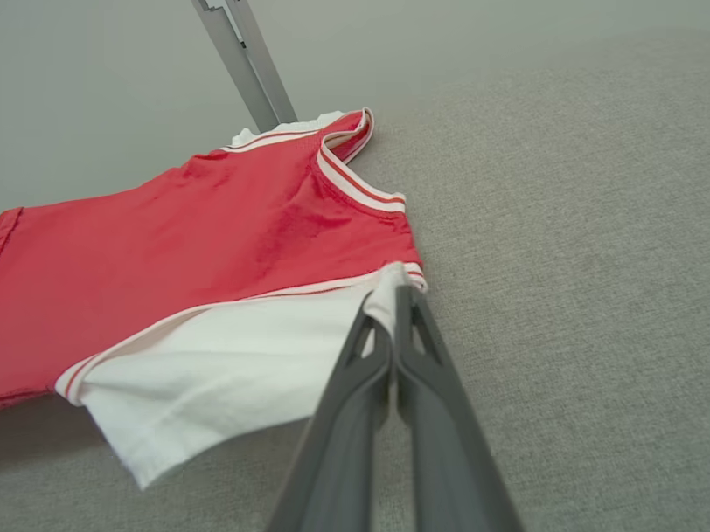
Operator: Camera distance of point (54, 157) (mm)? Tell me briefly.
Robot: Measured from the camera, point (54, 157) is 820 mm away.
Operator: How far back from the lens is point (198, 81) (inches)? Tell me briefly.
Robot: Along the camera's viewing axis, point (198, 81) is 28.7 in out.
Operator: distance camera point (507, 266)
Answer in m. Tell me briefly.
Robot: The z-distance from the camera to point (507, 266) is 0.228 m.
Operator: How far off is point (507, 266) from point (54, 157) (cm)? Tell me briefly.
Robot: Measured point to point, point (54, 157) and point (507, 266) are 89.3 cm apart.
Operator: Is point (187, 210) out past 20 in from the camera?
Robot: No
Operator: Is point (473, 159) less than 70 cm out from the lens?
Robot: Yes
